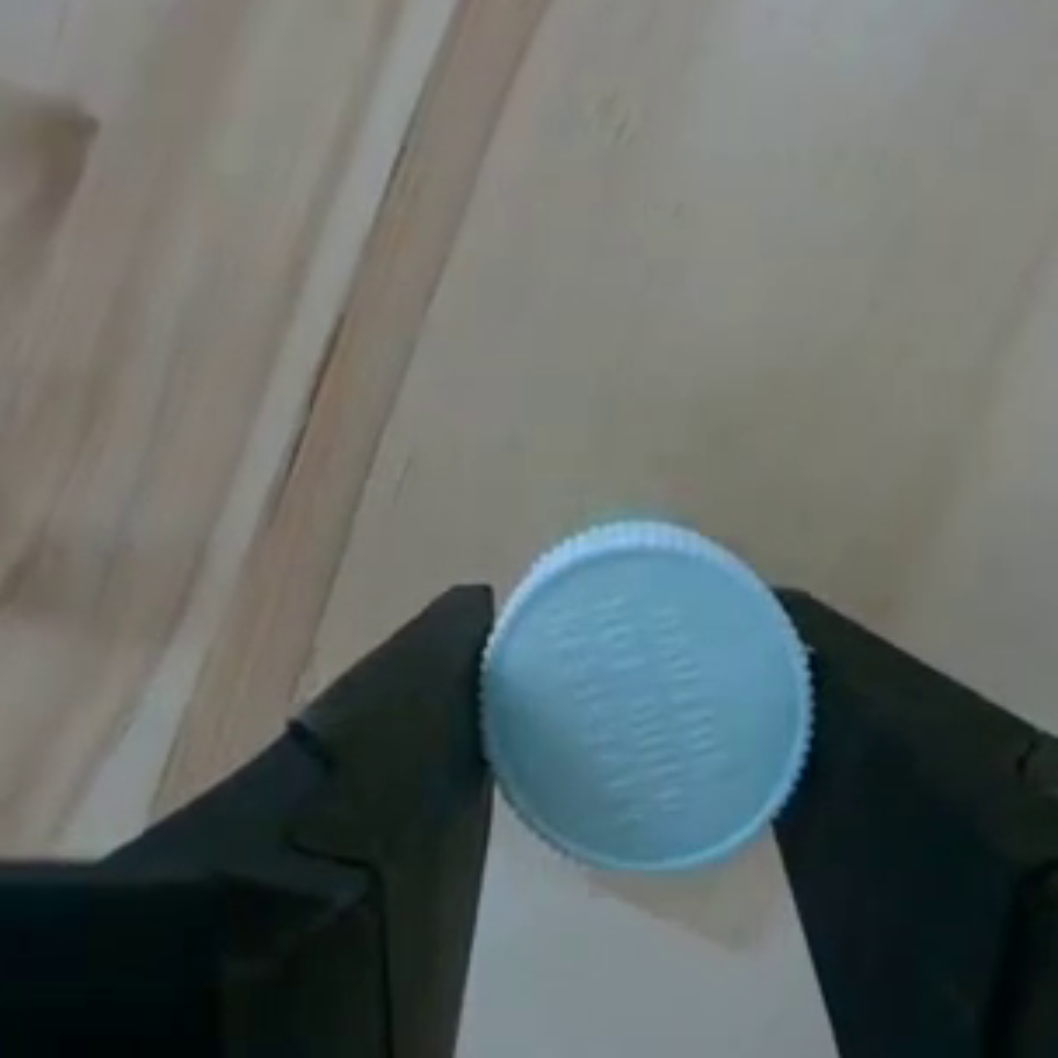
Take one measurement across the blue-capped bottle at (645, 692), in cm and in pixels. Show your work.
Real span ~ 2.8 cm
Edge pixels: (645, 520), (645, 871)
Span in pixels = 871 - 520 = 351 px
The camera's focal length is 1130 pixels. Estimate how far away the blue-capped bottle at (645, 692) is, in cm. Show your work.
Depth = focal length * real span / span in pixels = 1130 * 2.8 / 351 = 9.0 cm
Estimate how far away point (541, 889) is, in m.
0.16
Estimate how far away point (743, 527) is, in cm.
15.9
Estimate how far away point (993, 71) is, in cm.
15.3
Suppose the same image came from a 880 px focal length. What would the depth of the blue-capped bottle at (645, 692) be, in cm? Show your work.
Depth = focal length * real span / span in pixels = 880 * 2.8 / 351 = 7.0 cm
